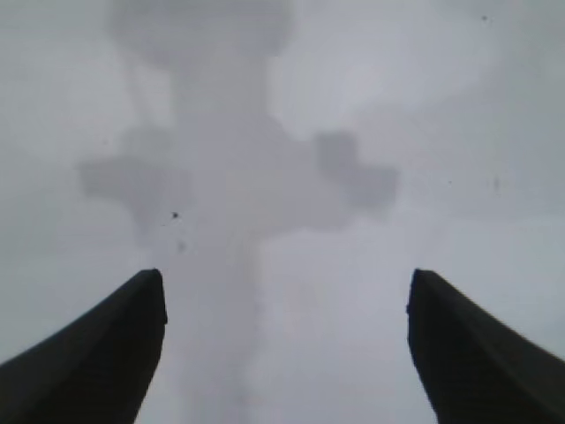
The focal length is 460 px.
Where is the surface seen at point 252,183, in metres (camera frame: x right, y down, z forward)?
(-0.020, -0.010, 0.256)

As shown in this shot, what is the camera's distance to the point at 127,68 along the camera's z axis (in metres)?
0.240

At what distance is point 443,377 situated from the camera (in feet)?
0.336

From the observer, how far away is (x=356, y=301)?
27.5 cm

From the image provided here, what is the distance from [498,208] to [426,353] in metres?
0.172

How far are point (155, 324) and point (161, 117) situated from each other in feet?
0.514

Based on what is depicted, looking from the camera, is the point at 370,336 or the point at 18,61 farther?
the point at 370,336

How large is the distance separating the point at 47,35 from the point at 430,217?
22.7 centimetres

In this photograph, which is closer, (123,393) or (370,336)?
(123,393)

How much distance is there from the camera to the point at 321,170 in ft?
0.832

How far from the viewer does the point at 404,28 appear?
0.763ft

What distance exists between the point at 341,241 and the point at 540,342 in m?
0.138

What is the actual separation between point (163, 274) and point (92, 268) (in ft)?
0.139

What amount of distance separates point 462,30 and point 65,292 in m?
0.267

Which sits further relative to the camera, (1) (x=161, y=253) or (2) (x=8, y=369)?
(1) (x=161, y=253)

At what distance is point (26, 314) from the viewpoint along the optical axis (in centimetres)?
28.2

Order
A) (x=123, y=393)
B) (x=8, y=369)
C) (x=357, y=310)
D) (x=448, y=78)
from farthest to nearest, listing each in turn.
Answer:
(x=357, y=310), (x=448, y=78), (x=123, y=393), (x=8, y=369)

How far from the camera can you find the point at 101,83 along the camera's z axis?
24.3 cm

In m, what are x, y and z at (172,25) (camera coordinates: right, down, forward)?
(-0.059, -0.089, 0.234)

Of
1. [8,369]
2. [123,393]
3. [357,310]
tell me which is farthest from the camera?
[357,310]

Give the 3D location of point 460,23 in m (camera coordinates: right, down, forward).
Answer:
(0.087, -0.089, 0.231)

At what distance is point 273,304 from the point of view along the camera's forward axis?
0.906 ft

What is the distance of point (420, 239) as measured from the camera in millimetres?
263
